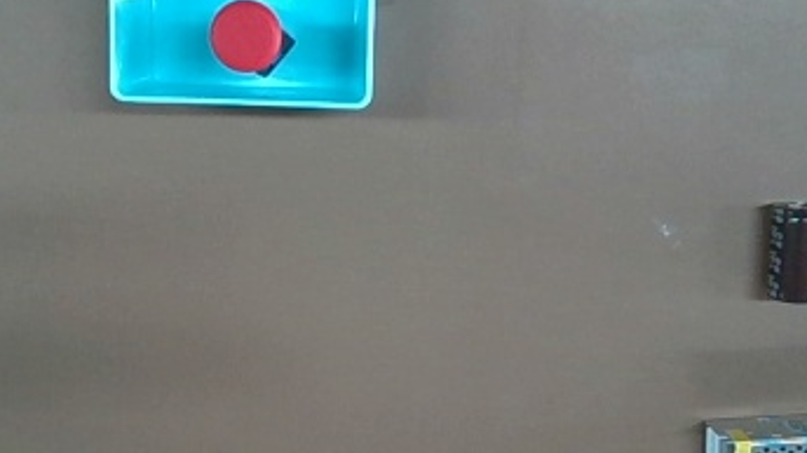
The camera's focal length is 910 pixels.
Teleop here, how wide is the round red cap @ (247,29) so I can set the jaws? I'd estimate 3.8 centimetres.
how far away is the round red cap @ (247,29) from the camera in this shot About 48.5 centimetres from the camera.
